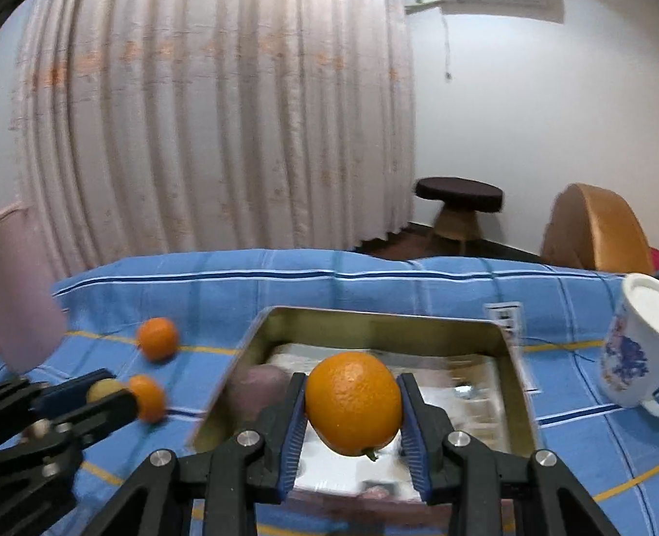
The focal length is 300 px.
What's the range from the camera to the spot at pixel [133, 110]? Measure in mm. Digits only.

733

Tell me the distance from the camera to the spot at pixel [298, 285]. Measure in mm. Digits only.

280

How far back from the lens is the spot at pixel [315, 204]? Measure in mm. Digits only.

1569

